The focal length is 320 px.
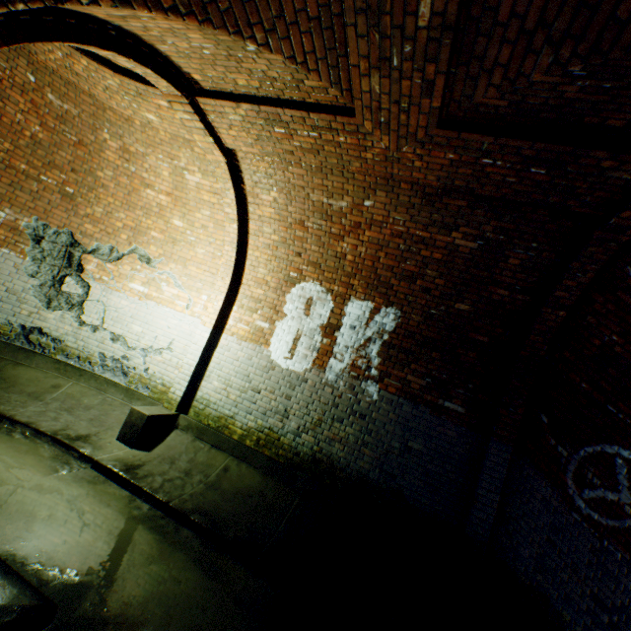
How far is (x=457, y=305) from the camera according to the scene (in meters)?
4.72

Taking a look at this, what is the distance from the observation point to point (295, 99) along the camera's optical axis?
3.43 m

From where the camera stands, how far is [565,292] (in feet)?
12.8

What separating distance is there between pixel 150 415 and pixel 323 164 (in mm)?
4458

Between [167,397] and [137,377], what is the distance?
2.89 feet

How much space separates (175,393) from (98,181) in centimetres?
418

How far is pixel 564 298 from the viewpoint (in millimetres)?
3953

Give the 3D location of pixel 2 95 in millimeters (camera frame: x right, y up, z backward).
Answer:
(-4794, 3375, -4832)

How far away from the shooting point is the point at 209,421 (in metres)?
5.51

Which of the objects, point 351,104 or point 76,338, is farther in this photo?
point 76,338

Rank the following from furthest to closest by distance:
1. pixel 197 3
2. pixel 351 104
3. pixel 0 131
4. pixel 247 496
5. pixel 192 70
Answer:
pixel 0 131
pixel 247 496
pixel 192 70
pixel 351 104
pixel 197 3

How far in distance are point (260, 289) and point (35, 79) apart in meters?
4.50

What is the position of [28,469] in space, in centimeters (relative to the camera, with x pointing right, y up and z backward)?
(-329, -177, -361)

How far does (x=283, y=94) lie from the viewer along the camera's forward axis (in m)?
3.41

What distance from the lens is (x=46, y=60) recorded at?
13.9 feet

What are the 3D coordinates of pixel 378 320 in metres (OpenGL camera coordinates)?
(1.03, -0.09, -5.18)

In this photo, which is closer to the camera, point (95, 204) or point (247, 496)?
point (247, 496)

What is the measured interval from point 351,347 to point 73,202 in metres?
5.85

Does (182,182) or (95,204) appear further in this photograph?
(95,204)

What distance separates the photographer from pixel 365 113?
314 cm

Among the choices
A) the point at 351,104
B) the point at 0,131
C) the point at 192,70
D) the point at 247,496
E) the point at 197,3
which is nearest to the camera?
the point at 197,3

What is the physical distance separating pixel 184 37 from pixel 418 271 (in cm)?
381

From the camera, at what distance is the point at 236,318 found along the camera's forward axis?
5883 mm
